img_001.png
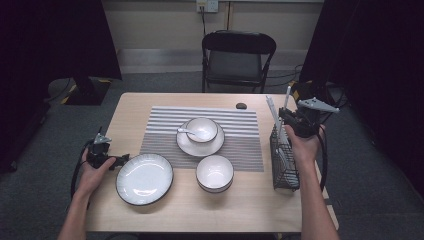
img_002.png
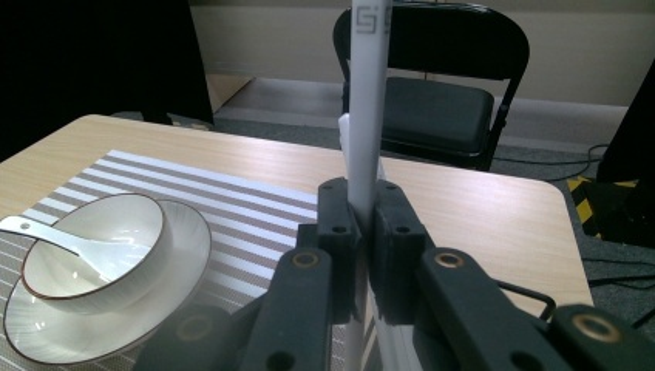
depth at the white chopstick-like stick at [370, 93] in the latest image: 0.08 metres
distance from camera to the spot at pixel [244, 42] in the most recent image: 1.62 metres
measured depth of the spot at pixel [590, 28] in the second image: 1.16 metres
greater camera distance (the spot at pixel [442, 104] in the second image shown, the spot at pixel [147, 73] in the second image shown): the spot at pixel [147, 73] in the second image shown
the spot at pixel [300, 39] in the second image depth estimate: 1.52 metres
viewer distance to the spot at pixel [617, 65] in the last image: 1.22 metres
